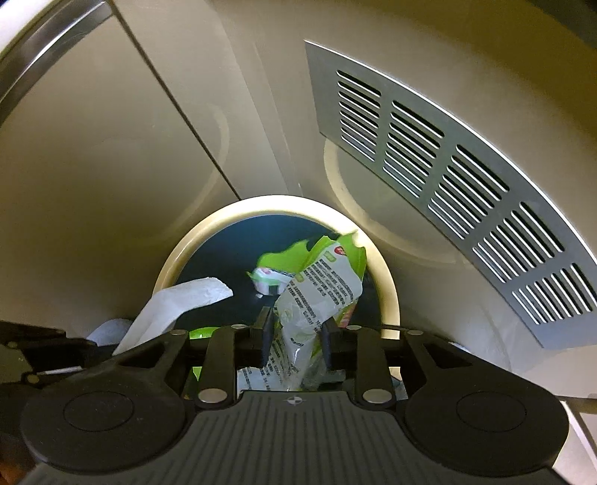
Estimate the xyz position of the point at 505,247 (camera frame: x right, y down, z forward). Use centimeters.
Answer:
(11.1, -0.2, 11.9)

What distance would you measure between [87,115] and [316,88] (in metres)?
0.183

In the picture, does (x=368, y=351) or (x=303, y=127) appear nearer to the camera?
(x=368, y=351)

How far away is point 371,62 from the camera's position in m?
0.113

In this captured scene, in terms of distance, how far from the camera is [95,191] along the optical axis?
21.3 cm

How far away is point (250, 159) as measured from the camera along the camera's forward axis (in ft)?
1.219

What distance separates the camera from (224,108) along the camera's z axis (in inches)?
10.96

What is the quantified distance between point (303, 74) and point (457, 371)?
200 millimetres

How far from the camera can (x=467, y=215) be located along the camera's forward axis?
0.440ft

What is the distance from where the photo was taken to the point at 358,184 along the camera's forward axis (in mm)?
241

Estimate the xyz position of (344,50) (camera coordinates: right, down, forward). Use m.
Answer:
(0.025, -0.108, 0.121)

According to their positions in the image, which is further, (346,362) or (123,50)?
(123,50)

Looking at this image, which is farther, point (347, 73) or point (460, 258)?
point (460, 258)

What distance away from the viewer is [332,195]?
1.039 ft

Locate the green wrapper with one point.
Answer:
(317, 294)

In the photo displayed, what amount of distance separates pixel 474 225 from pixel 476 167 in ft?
0.134

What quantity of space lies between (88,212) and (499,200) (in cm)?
32.6

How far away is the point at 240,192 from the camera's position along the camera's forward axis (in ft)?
1.339
